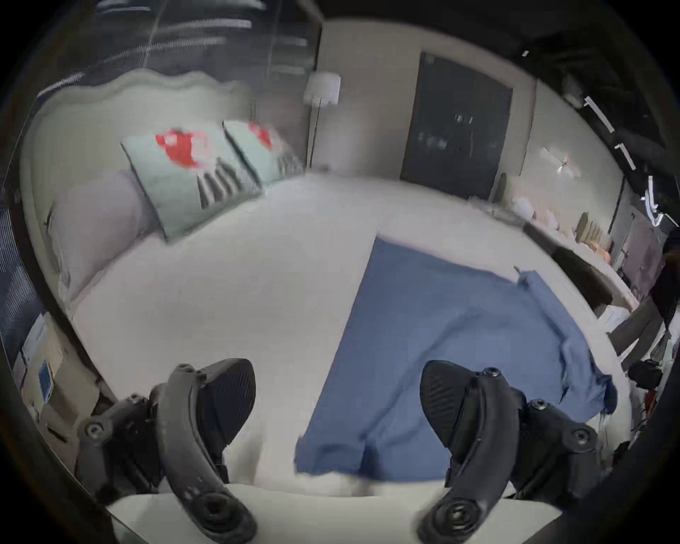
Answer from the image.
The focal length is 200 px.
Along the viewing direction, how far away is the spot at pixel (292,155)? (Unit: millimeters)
1010 millimeters
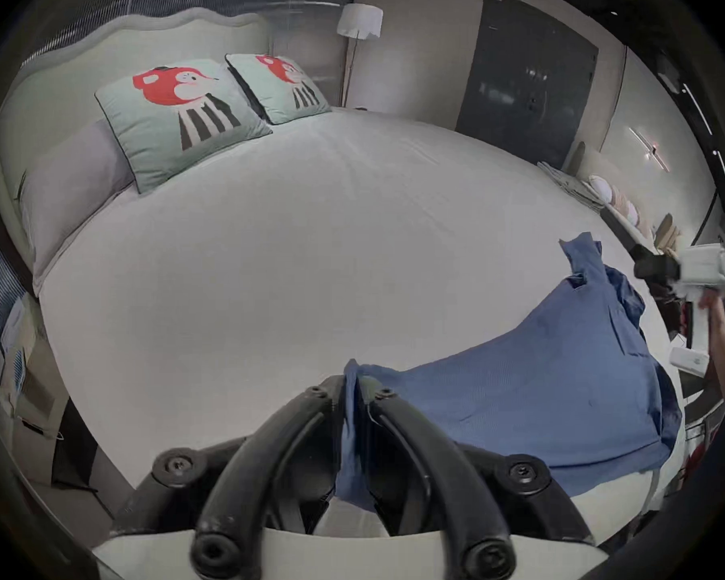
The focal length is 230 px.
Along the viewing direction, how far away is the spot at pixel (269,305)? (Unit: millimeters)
189 millimeters
